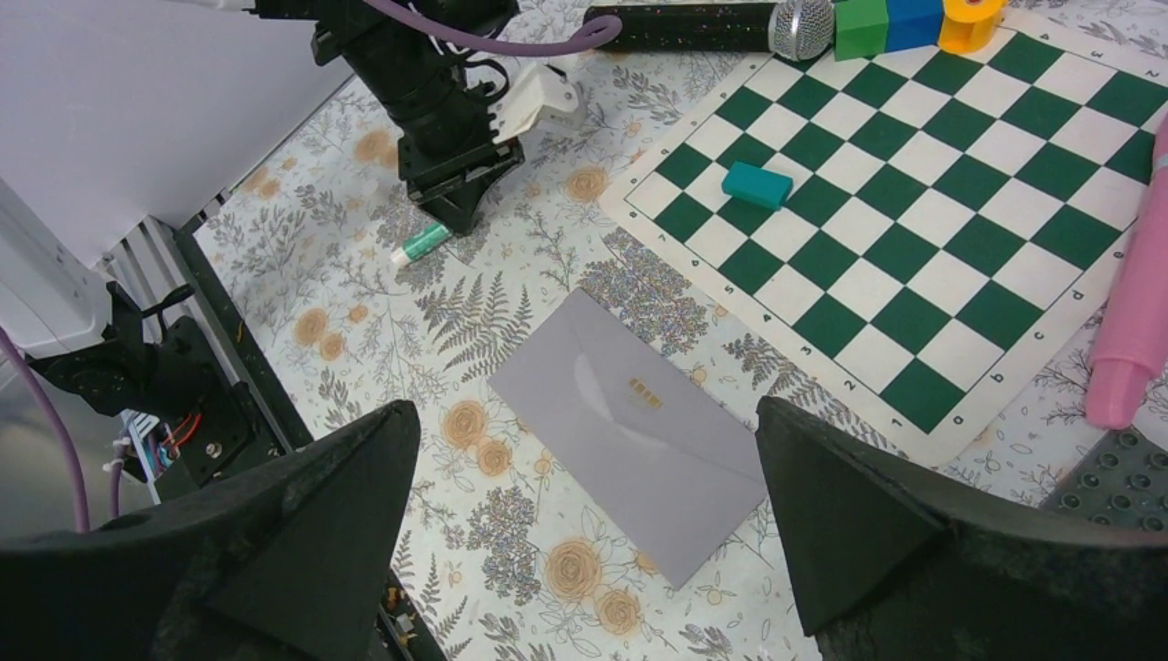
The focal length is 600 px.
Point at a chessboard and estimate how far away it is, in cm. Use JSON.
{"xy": [922, 276], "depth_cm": 41.0}
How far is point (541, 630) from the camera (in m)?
0.404
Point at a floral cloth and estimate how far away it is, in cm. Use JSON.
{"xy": [533, 584], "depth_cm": 41.8}
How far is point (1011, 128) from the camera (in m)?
0.430
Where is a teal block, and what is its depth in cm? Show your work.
Location: (752, 185)
Edge pixels: (726, 175), (786, 195)
Size in pixels = sqrt((786 - 726)^2 + (195 - 175)^2) = 63 px
Actual size ≈ 5.0 cm
Distance from the camera = focal length * actual size / size in pixels = 600 * 5.0 / 63 = 47.6 cm
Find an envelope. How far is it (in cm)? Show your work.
Location: (659, 453)
Edge pixels: (536, 332), (733, 530)
Size in pixels = sqrt((733 - 536)^2 + (530 - 332)^2) = 279 px
Actual size ≈ 21.6 cm
Distance from the camera = focal length * actual size / size in pixels = 600 * 21.6 / 279 = 46.5 cm
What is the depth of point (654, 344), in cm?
45.8
